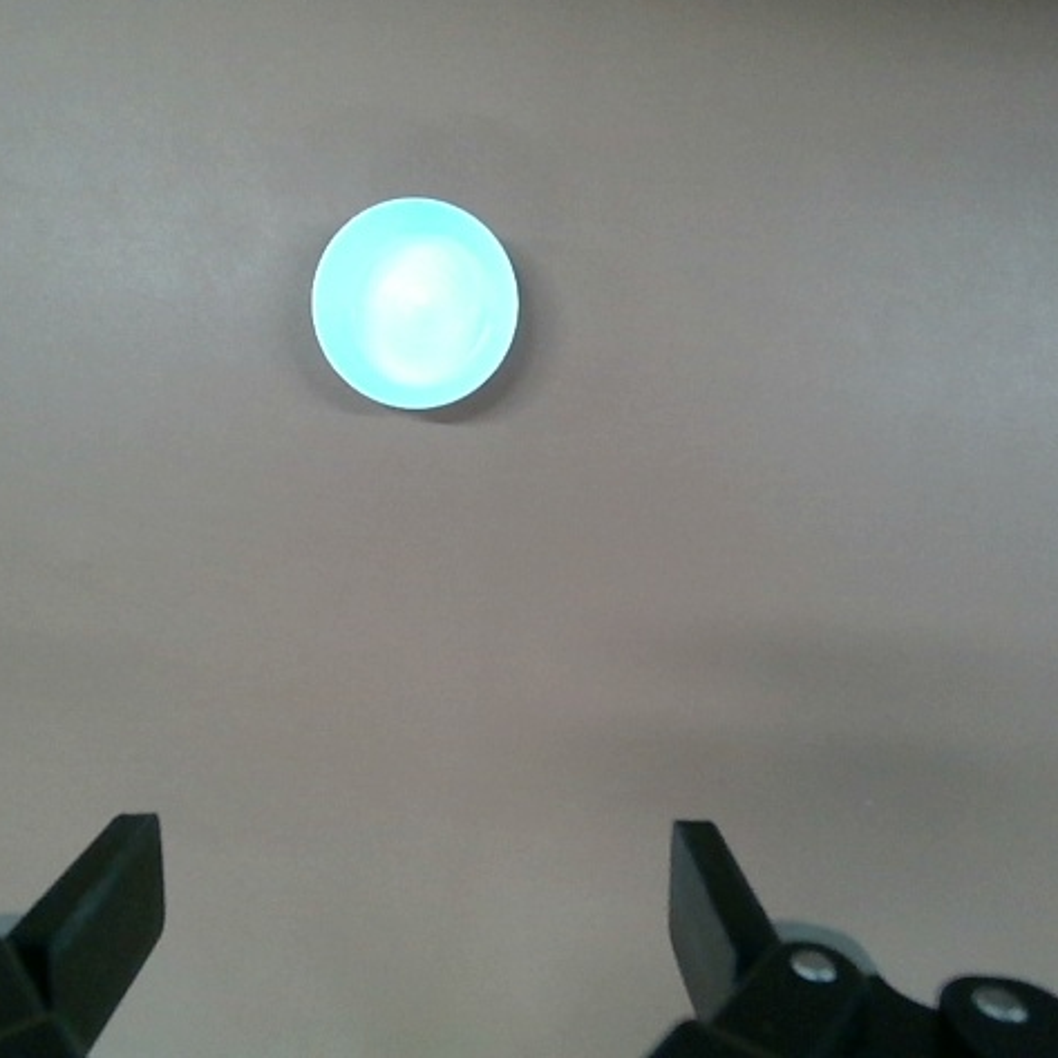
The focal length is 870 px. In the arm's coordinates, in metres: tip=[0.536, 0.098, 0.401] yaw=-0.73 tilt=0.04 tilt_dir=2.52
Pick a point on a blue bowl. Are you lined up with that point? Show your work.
Blue bowl: at (414, 285)
Going straight down, the gripper lands at: (484, 541)
Error right in the picture ~ -0.041 m
Error up in the picture ~ 0.162 m
Picture right, in the arm's axes = (cos(yaw), sin(yaw)) = (cos(-0.73), sin(-0.73)) = (0.745, -0.667)
Picture up, in the arm's axes = (-sin(yaw), cos(yaw)) = (0.667, 0.745)
Move = error right * picture right + error up * picture up = -0.041 * (0.745, -0.667) + 0.162 * (0.667, 0.745) = (0.078, 0.148) m
New position = tip + move = (0.536, 0.098) + (0.078, 0.148) = (0.614, 0.246) m
Distance to move = sqrt(0.078**2 + 0.148**2) = 0.167 m
Lined up (within 0.02 m)? 0.167 >= 0.02, so no
